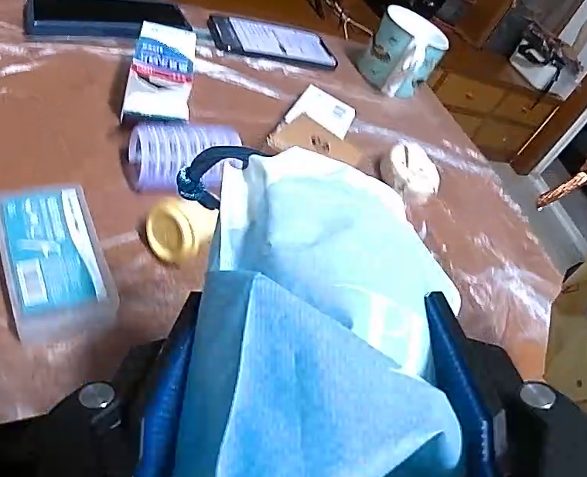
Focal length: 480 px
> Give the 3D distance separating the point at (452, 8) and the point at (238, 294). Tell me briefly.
Close to 210.6 centimetres.
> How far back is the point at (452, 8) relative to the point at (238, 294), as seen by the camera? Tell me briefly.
About 171.3 centimetres.
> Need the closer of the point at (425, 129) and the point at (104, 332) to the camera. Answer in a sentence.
The point at (104, 332) is the nearer one.
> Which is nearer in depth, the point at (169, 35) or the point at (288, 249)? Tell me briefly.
Should be the point at (288, 249).
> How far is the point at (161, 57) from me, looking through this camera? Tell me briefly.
Depth: 31.6 centimetres.
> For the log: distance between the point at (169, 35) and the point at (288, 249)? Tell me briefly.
Just about 29.9 centimetres.
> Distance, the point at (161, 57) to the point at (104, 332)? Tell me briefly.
Roughly 19.9 centimetres.
